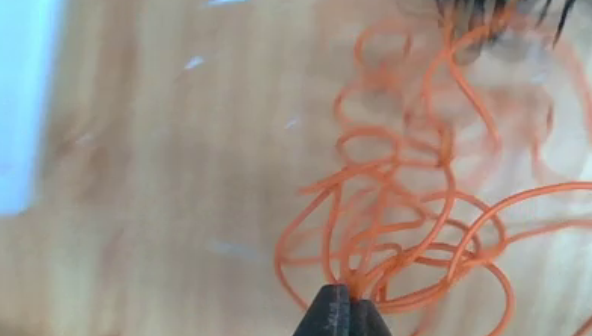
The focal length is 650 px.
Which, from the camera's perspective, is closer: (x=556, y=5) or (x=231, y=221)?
(x=556, y=5)

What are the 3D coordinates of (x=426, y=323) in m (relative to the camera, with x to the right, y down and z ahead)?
(0.051, 0.060, 0.246)

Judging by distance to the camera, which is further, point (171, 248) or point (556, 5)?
point (171, 248)

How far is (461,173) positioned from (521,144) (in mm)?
24

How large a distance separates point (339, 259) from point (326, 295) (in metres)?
0.106

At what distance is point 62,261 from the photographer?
0.854ft

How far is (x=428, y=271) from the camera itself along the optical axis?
242mm

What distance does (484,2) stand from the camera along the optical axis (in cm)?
22.1

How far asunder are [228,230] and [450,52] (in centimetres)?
10.4

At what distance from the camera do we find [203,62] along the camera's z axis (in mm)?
238

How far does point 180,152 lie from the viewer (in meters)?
0.245

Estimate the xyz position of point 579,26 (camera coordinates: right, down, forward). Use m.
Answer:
(0.096, -0.048, 0.218)

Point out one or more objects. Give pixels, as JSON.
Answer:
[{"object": "orange cables", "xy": [411, 227]}]

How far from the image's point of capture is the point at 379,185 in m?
0.238

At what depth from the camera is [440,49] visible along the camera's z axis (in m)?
0.226

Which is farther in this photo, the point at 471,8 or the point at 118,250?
the point at 118,250

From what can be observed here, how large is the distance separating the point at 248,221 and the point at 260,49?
63mm

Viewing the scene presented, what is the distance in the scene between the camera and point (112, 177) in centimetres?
25.1
